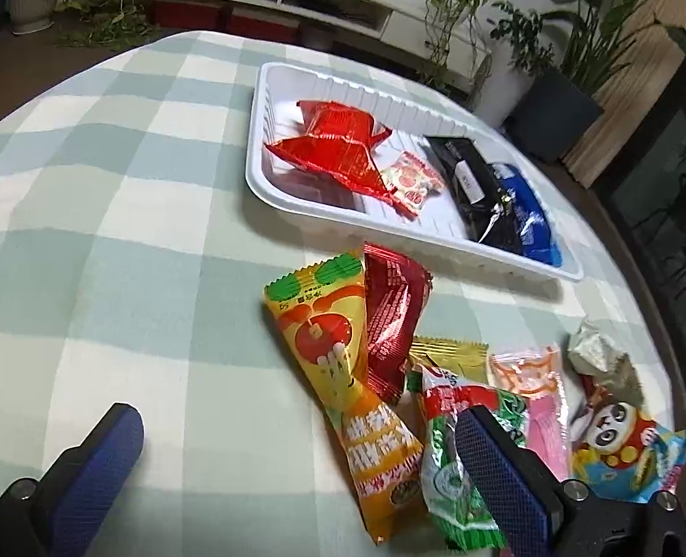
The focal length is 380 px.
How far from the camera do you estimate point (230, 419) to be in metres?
0.149

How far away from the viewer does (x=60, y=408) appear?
0.116 m

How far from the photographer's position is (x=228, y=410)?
0.496 ft

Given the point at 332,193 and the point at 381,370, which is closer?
the point at 381,370

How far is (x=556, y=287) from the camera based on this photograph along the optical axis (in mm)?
330

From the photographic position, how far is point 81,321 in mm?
141

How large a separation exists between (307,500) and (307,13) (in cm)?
208.0

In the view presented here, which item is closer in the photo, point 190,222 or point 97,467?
point 97,467

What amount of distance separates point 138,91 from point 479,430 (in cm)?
34.9

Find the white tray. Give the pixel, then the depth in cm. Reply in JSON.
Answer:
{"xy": [262, 90], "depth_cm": 27.5}

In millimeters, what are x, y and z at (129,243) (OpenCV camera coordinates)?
(-111, -20, 176)

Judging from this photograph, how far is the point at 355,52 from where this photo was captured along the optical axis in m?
2.032

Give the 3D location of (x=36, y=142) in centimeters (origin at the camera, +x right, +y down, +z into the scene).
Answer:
(-21.4, -10.3, 19.4)

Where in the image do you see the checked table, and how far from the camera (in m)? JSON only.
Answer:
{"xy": [64, 251], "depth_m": 0.156}

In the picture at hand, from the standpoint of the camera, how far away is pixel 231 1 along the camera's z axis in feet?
5.131

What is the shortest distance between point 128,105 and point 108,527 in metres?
0.299

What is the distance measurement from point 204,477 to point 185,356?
0.179 feet

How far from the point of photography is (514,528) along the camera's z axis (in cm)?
7.0

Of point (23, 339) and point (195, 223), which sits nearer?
point (23, 339)
